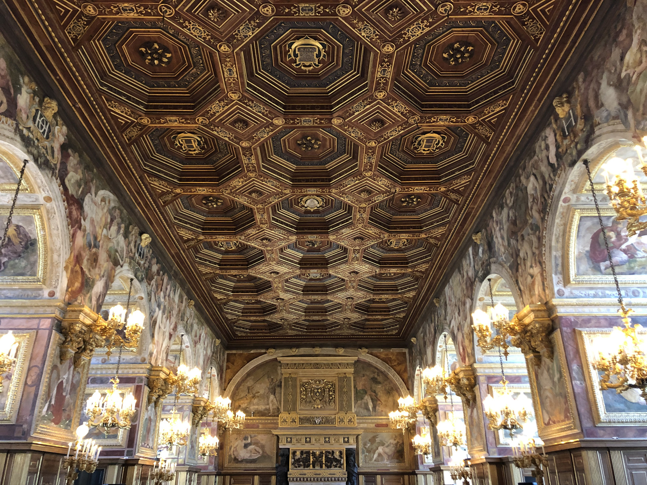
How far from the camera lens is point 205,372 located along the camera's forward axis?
2006 centimetres

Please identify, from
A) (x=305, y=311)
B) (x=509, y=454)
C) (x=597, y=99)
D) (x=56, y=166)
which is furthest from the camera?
(x=305, y=311)

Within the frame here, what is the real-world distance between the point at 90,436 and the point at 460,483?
1173 centimetres

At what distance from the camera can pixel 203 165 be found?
11500 mm

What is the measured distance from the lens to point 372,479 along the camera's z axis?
22.4 metres

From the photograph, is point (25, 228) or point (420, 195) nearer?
point (25, 228)

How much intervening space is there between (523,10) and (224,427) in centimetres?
1935

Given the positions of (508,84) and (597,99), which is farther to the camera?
(508,84)

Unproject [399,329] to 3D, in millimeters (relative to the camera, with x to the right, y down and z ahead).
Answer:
(3538, 4045, 23328)

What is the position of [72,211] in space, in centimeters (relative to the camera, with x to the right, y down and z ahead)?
(-452, -57, 907)

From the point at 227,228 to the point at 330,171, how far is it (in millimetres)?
3965

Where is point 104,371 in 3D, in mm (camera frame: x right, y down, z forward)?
(-5919, 3493, 13586)

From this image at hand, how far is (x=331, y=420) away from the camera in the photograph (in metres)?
23.1

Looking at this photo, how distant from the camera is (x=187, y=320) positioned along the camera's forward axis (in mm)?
17328

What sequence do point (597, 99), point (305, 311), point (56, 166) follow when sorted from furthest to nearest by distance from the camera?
point (305, 311) > point (56, 166) > point (597, 99)

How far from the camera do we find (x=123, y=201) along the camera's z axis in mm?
11422

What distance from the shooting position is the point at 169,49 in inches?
324

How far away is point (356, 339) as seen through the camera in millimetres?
24500

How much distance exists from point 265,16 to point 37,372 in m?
6.66

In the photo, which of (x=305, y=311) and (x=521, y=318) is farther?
(x=305, y=311)

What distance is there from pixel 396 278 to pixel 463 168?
7517 millimetres

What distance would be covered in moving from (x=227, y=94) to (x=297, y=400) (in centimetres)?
1770

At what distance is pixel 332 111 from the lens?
9.45 metres
